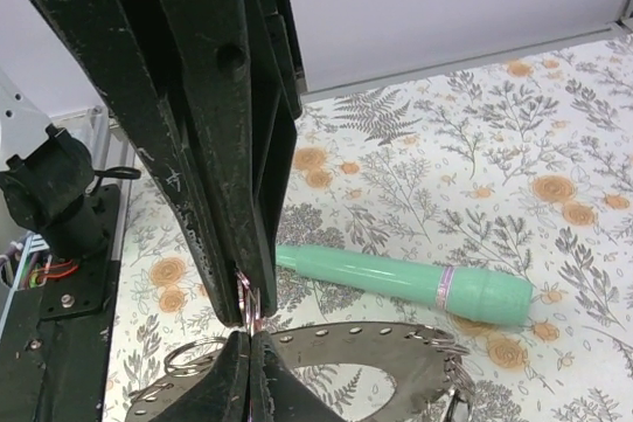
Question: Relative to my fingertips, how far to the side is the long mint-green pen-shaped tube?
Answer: right: 18.5 cm

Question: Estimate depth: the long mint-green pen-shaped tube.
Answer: 40.4 cm

